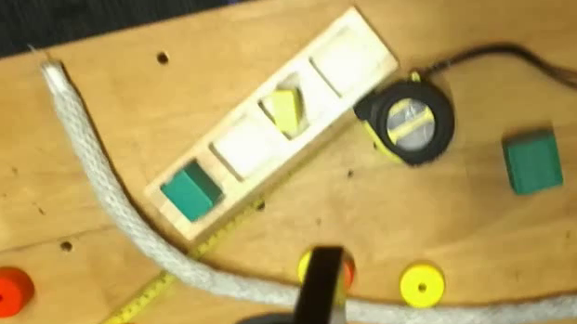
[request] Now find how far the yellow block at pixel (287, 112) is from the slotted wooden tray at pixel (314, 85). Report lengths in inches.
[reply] 1.2 in
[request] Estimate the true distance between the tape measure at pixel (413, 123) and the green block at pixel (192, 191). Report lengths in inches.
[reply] 6.8 in
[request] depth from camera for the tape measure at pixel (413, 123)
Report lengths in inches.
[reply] 19.5 in
